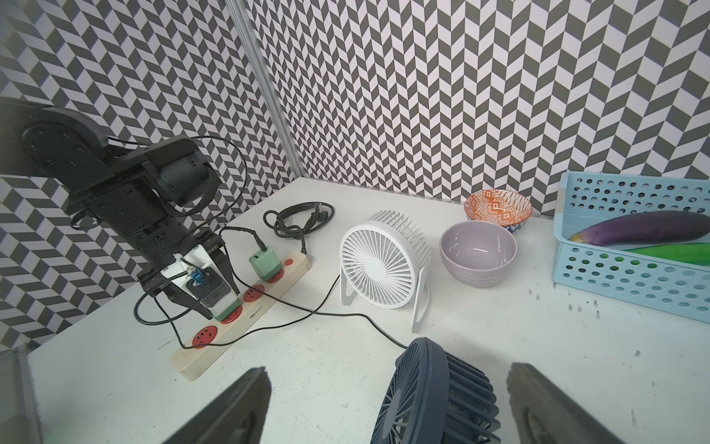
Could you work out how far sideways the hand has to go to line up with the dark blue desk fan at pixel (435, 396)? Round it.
right by 4 centimetres
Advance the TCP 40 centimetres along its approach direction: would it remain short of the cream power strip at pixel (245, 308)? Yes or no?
no
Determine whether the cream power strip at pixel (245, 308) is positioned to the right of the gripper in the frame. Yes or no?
no
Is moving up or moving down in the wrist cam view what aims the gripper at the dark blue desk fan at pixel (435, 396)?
down
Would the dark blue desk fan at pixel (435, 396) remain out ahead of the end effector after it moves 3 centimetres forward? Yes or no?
yes
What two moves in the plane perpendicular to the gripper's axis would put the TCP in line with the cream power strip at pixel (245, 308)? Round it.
left by 21 centimetres, then down by 21 centimetres
